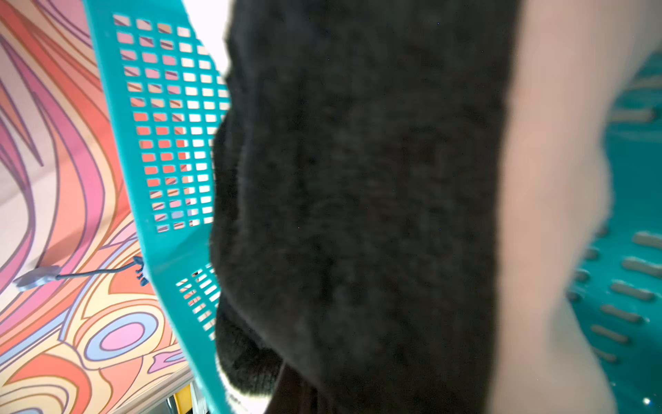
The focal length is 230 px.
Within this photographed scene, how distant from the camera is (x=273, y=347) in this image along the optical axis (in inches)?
2.81

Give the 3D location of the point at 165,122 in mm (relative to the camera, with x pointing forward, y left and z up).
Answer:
(221, 152, 74)

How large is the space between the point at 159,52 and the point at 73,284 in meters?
0.412

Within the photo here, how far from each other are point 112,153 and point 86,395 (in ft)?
1.560

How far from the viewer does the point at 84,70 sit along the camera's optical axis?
12.10 inches

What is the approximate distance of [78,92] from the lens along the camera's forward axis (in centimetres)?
31.1

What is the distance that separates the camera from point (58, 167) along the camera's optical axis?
0.322 m

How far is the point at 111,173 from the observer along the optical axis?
1.201 feet

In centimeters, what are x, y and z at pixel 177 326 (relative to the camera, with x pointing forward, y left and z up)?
(18.5, 11.7, -8.9)

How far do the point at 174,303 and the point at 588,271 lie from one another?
267mm

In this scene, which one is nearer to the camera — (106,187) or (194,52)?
(194,52)

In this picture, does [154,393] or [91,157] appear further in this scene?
[154,393]

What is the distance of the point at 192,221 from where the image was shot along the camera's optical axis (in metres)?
0.254

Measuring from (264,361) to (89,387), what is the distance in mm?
658

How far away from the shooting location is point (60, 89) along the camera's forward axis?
299mm

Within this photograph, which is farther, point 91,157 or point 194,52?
point 91,157

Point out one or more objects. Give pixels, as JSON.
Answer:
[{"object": "pillowcase", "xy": [358, 179]}]

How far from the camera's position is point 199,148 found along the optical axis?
0.242m
